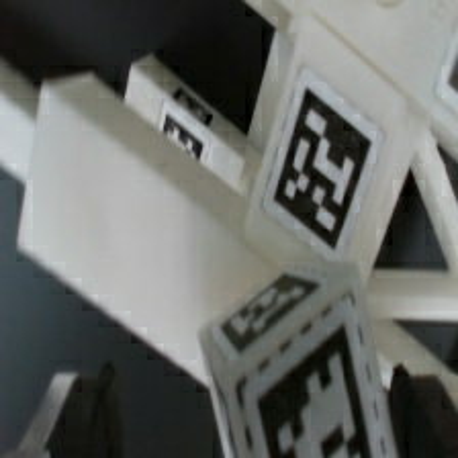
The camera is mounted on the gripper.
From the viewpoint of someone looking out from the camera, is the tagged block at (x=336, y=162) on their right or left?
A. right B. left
A. right
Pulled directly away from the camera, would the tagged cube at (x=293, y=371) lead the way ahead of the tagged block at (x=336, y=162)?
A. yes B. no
B. no
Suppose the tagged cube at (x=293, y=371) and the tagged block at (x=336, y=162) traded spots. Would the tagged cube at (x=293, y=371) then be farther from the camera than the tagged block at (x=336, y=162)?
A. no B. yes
B. yes
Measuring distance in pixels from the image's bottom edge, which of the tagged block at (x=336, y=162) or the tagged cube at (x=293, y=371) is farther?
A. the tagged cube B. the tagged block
B. the tagged block
